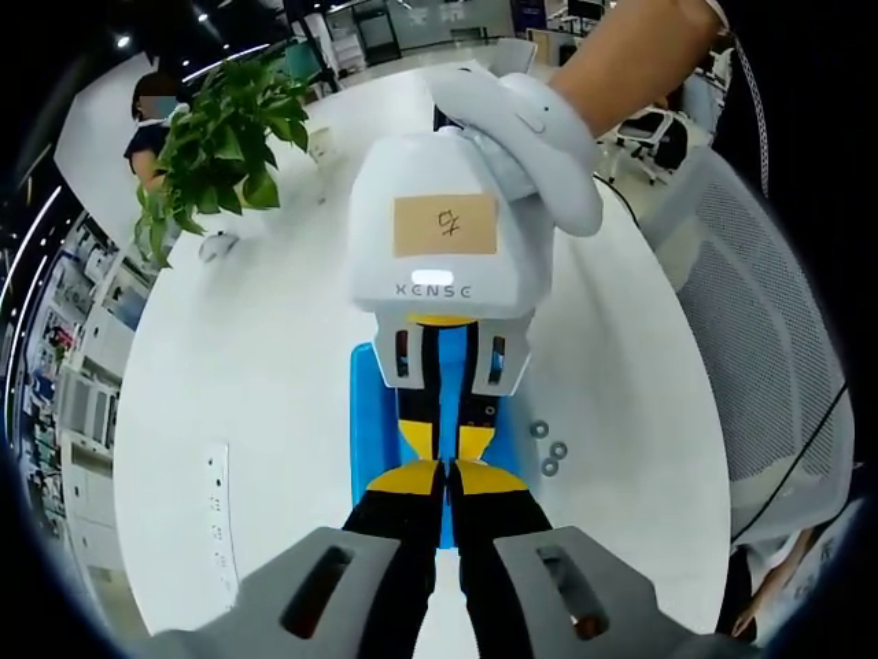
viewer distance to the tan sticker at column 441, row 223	2.6 in
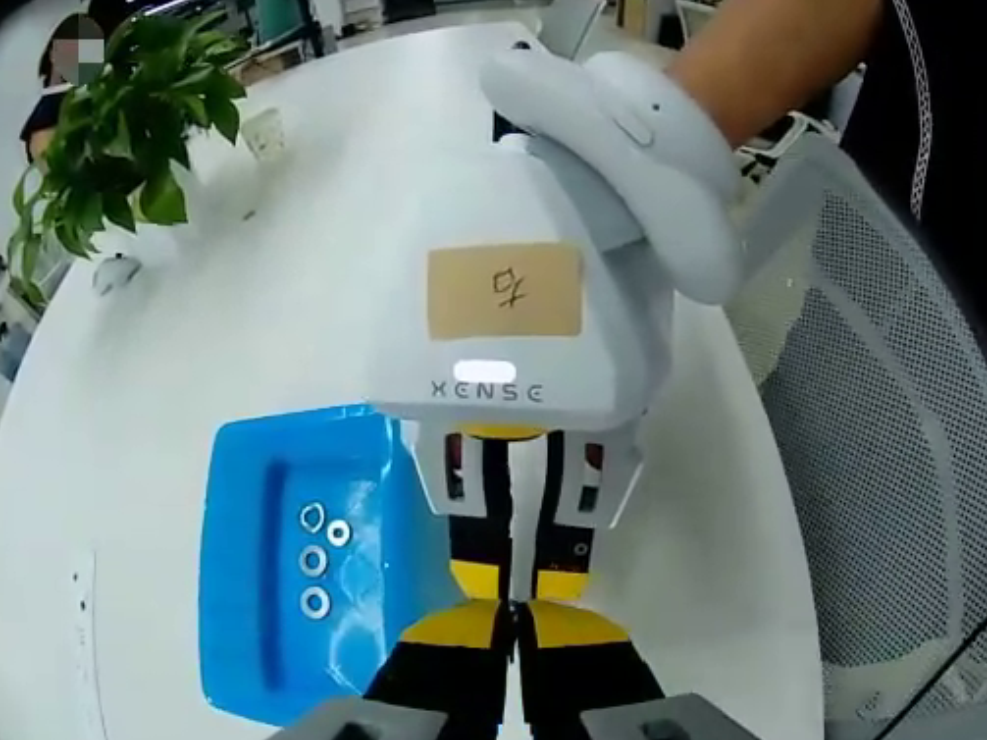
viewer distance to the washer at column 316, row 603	8.1 in
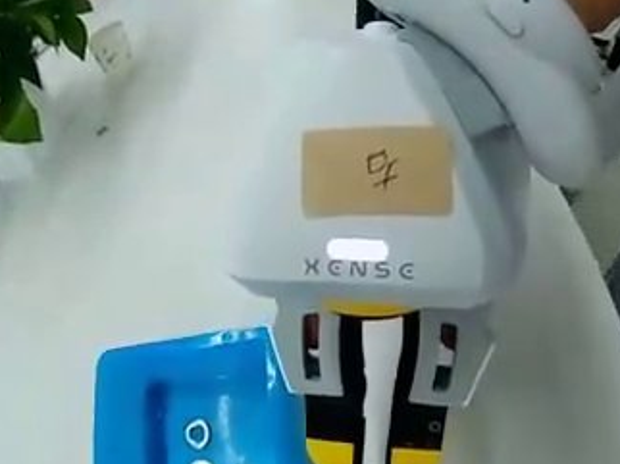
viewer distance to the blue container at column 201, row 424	9.5 in
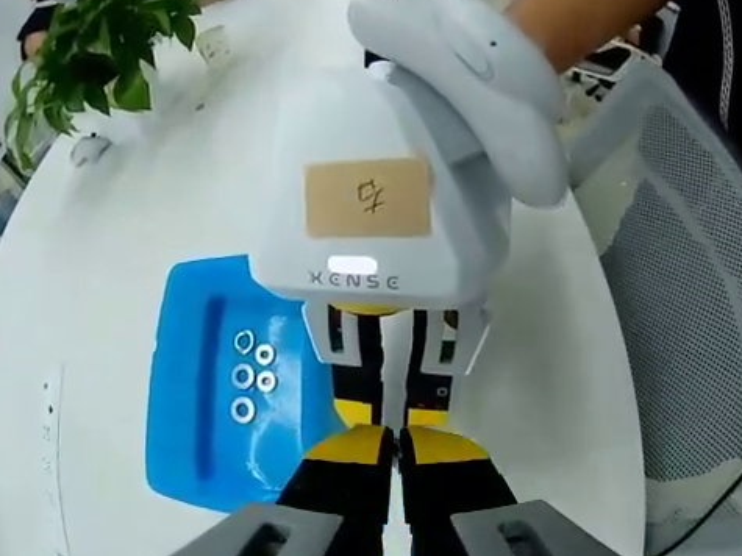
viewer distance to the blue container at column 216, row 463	7.4 in
